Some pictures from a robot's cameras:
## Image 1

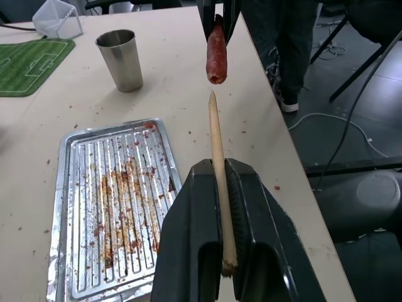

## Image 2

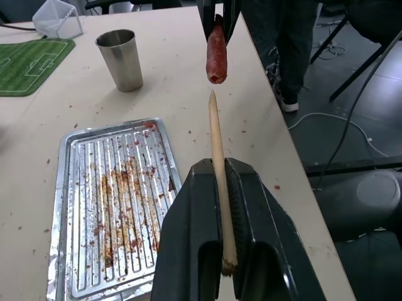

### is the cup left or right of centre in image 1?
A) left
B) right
A

